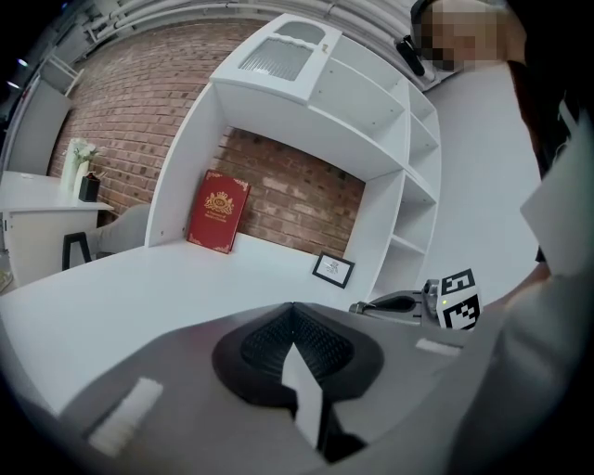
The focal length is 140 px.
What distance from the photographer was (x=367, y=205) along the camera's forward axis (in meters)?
0.58

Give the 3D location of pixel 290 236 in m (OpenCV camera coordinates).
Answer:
(-0.021, 0.003, 0.670)

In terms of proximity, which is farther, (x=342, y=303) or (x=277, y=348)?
(x=342, y=303)

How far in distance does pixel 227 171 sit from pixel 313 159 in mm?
413

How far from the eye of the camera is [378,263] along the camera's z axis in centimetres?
43.6

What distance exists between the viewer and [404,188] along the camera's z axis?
0.51m

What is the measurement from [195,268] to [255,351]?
33.5 centimetres

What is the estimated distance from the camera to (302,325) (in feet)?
0.30

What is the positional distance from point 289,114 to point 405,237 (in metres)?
0.75

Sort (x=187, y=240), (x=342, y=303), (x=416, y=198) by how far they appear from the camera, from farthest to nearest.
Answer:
(x=416, y=198) → (x=187, y=240) → (x=342, y=303)

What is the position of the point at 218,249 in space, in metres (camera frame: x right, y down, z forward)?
(-0.276, 0.050, 0.473)

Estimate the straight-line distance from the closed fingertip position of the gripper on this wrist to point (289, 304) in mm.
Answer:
14

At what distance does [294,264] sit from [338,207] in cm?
37.3

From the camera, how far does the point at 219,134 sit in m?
0.44

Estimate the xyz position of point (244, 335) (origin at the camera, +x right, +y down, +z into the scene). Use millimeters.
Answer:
(-25, 51, 60)

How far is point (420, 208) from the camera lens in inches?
21.66

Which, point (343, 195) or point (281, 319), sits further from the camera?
point (343, 195)

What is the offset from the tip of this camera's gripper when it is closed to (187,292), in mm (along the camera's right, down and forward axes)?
(-207, 54, 104)

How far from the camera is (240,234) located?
54.9 centimetres

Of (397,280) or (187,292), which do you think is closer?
(187,292)

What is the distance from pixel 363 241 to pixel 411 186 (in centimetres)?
31.4

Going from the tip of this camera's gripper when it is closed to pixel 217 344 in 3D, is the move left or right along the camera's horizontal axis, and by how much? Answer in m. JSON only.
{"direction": "left", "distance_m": 0.044}

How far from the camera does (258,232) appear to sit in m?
0.64

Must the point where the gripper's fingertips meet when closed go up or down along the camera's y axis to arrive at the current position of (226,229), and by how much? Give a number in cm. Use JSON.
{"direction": "up", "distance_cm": 7.5}

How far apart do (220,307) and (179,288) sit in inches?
3.50

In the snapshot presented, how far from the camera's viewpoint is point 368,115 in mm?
527

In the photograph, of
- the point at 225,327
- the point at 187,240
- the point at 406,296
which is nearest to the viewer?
the point at 225,327
